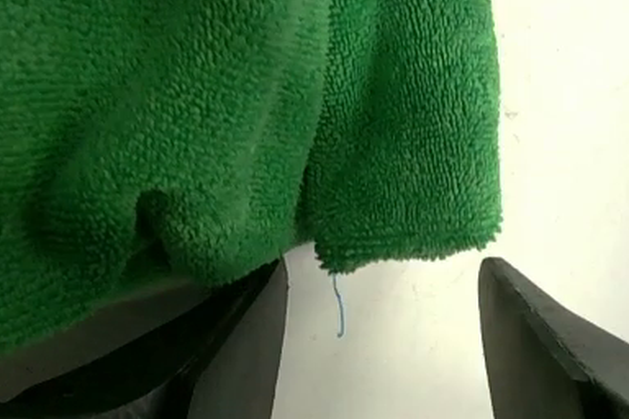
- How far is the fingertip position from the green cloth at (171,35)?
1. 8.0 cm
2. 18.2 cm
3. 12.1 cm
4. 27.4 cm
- 1
